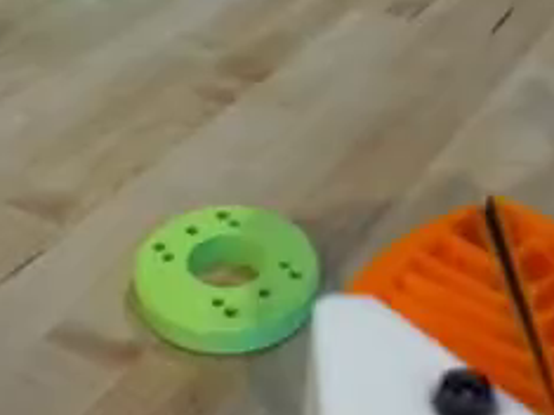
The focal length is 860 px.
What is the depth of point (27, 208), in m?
0.47
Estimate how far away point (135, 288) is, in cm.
42.4
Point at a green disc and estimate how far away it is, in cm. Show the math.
Position in the image: (227, 260)
Opposite edges: (135, 279), (319, 279)
Apparent size = 319 - 135 = 184 px
True size ≈ 8.6 cm
Distance from the camera = focal length * true size / apparent size = 860 * 8.6 / 184 = 40.2 cm
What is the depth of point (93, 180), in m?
0.49
